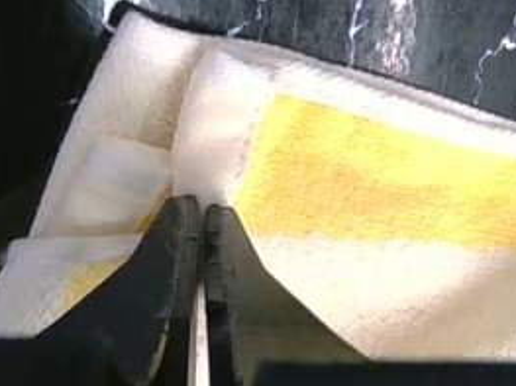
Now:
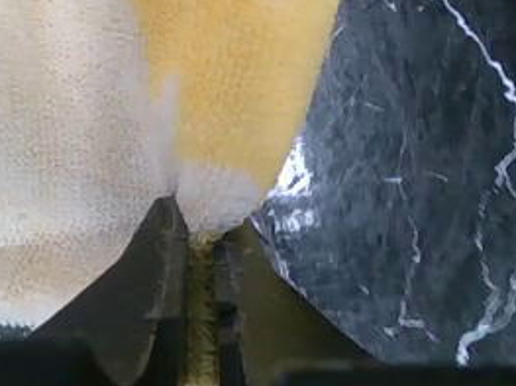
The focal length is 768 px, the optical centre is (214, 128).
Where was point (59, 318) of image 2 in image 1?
on the gripper
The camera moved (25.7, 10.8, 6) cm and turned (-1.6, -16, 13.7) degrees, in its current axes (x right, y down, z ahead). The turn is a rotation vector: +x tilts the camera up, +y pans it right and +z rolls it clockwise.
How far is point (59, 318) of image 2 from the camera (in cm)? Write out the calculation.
Same point in image 1: it moves with the camera, so can't triangulate
Depth ≈ 9.1 cm
